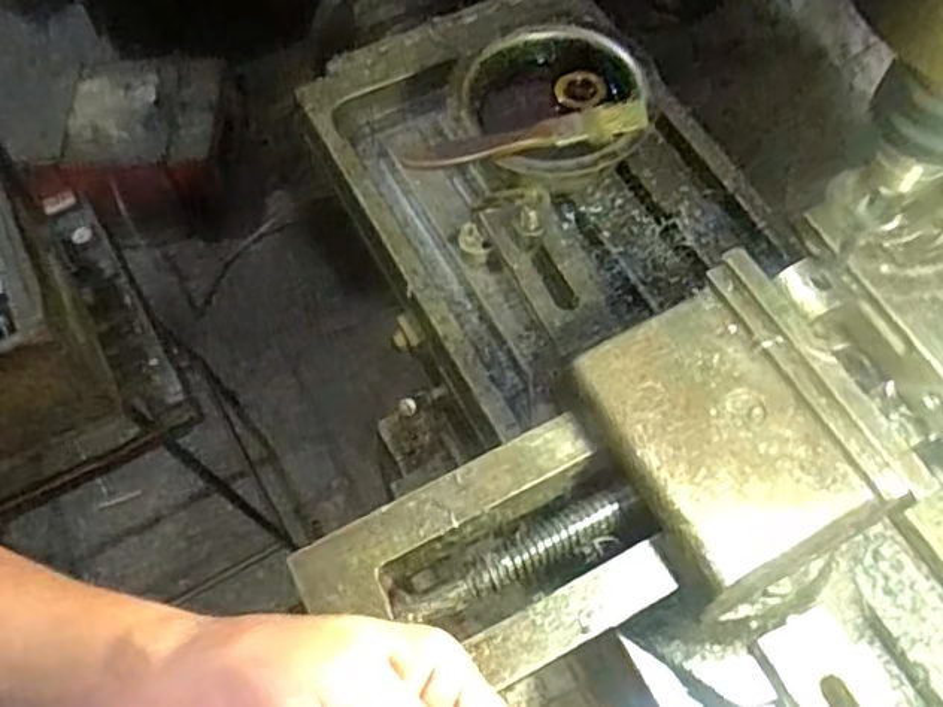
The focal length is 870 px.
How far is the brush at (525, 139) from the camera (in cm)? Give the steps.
Edges: (402, 164), (648, 115)
Real size across the view ≈ 15.8 cm
Apparent size = √((648 − 402)² + (164 − 115)²) = 251 px
Depth = focal length × real size ÷ apparent size = 870 × 15.8 ÷ 251 = 54.8 cm
